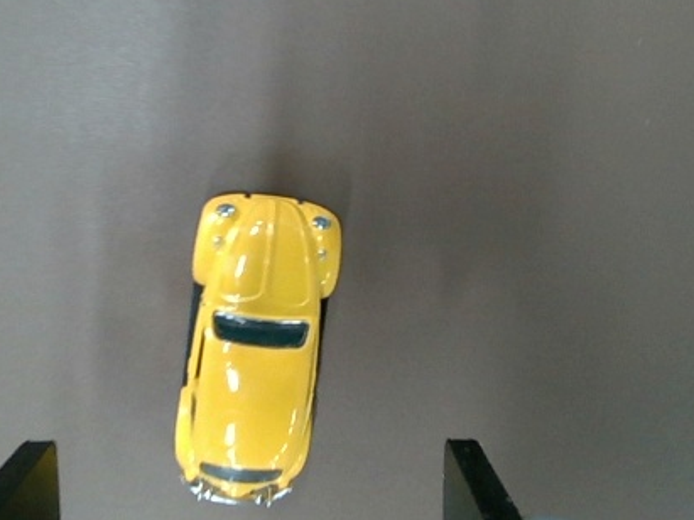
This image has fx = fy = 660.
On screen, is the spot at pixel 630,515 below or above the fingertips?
below
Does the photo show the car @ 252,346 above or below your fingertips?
above
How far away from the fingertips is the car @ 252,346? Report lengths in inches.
1.5 in
